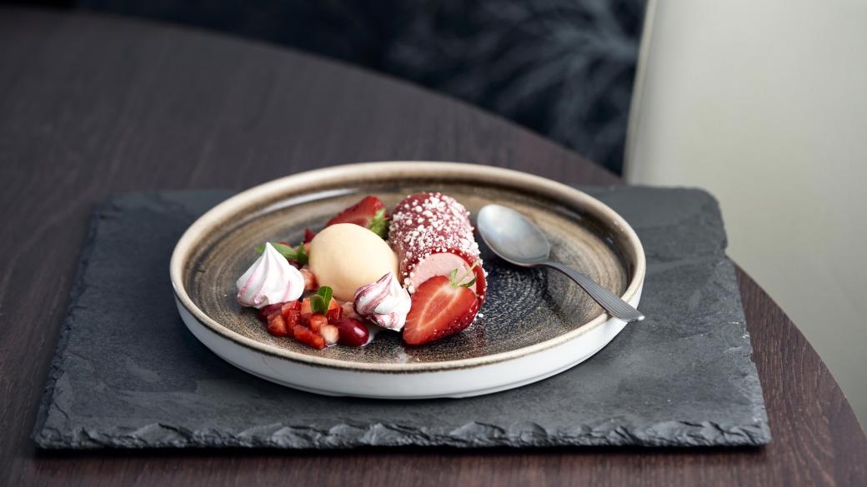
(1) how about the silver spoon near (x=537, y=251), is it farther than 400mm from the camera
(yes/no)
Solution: yes
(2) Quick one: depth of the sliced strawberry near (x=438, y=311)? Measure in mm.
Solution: 652mm
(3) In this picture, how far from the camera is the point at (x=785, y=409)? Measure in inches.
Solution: 25.1in
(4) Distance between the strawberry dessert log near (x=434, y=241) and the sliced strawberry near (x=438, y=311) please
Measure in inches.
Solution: 1.8in
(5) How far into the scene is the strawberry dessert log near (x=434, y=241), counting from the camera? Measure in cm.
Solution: 68.8cm
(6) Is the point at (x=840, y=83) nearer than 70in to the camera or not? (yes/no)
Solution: yes
